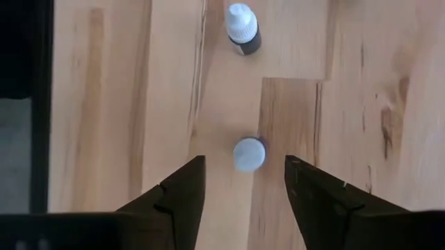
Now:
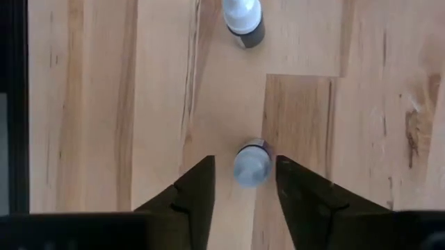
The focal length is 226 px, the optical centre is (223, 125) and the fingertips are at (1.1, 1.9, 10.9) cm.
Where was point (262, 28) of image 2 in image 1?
[258, 38]
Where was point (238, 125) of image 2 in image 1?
[238, 121]
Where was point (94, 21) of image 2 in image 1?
[112, 30]
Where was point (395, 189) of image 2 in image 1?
[373, 176]
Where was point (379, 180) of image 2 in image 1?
[360, 168]
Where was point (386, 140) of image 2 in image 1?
[365, 135]
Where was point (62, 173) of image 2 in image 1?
[79, 168]
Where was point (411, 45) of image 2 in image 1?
[385, 53]
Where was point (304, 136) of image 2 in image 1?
[295, 130]
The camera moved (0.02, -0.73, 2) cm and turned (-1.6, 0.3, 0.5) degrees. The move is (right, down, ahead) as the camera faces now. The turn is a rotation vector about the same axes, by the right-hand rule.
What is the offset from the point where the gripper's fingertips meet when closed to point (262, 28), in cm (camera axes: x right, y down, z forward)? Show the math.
In image 1: (258, 38)
Lens distortion: small
Without the rotation = (258, 38) rotated by (1.6, -0.3, -0.5) degrees = (256, 30)
Disparity in x = 256 - 262 = -6 px, too small to triangulate
Depth by eye ~ 11.9 cm
Right of the camera = (x - centre x) * depth / focal length = (262 - 223) * 11.9 / 226 = 2.1 cm
Down from the camera = (y - centre y) * depth / focal length = (28 - 125) * 11.9 / 226 = -5.1 cm
Offset = (right, down, depth) - fingertips = (2.1, -5.1, 11.9) - (1.1, 1.9, 10.9) = (1.0, -7.0, 1.0) cm
Is that point where the fingertips would close? no
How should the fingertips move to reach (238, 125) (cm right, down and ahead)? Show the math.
In image 1: (238, 121)
Lens distortion: small
Without the rotation = (238, 121) rotated by (1.6, -0.3, -0.5) degrees = (237, 115)
Disparity in y = 115 - 125 = -10 px
Pixels from centre = 115 - 125 = -10 px
Depth = (focal length * move down - pixels from centre * move ahead) / disparity = (226 * (-0.73) - (-10) * 2) / (-10) = (-164.98 - (-20)) / (-10) = -144.98 / (-10) = 14.5 cm
Right of the camera = (x - centre x) * depth / focal length = (238 - 223) * 14.5 / 226 = 1.0 cm
Down from the camera = (y - centre y) * depth / focal length = (125 - 125) * 14.5 / 226 = 0.0 cm
Offset = (right, down, depth) - fingertips = (1.0, 0.0, 14.5) - (1.1, 1.9, 10.9) = (-0.1, -1.9, 3.6) cm
Is that point where the fingertips would close? no
